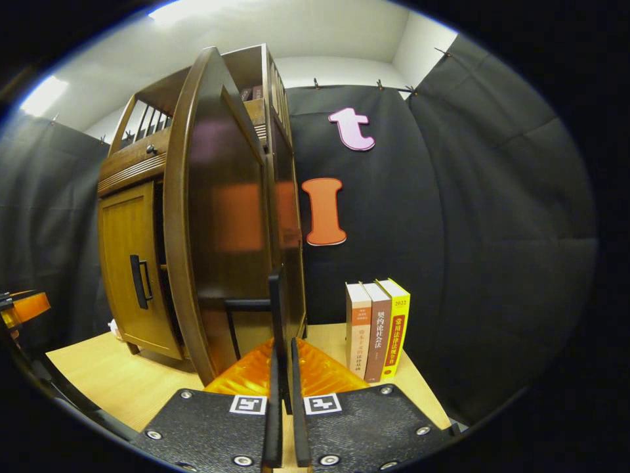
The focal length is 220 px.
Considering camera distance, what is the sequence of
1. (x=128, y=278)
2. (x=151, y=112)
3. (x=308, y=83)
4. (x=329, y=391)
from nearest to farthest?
(x=329, y=391), (x=128, y=278), (x=151, y=112), (x=308, y=83)

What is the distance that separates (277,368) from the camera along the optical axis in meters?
0.090

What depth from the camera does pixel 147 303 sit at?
15.47 inches

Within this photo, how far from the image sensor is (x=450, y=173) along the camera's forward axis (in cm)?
79.8

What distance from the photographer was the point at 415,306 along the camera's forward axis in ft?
2.908

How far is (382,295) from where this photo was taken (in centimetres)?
44.7

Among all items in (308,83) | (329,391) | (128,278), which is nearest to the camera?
(329,391)

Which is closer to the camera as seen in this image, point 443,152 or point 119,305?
point 119,305

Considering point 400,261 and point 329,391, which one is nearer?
point 329,391

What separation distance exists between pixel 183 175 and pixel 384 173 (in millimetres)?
960

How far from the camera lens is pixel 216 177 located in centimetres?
12.2

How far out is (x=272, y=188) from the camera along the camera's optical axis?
376 millimetres

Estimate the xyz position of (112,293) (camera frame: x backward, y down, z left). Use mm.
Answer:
(-397, 202, 616)

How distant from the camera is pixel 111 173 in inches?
15.02

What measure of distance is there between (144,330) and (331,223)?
2.740 ft

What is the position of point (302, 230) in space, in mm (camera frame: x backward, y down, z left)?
(-898, -30, 54)

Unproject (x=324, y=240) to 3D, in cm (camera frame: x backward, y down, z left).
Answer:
(-89.8, 1.7, -4.2)

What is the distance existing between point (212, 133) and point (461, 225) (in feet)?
3.265

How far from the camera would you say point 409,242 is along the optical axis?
2.929 ft

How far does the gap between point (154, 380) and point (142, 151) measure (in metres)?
0.766

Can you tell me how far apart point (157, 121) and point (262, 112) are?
763mm

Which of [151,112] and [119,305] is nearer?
[119,305]

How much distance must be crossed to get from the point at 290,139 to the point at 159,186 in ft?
1.675
